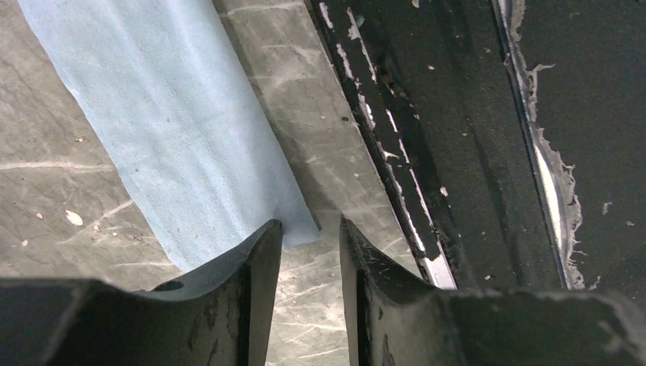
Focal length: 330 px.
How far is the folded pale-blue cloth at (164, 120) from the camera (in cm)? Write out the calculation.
Physical span ≈ 6.8 cm
Edges: (105, 149), (249, 81)
Span in pixels = √((249 - 105)² + (149 - 81)²) = 159 px
Depth = focal length × physical span / span in pixels = 330 × 6.8 / 159 = 14.1 cm
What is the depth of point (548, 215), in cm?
15.1
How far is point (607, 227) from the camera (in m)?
0.151
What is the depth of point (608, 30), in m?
0.123
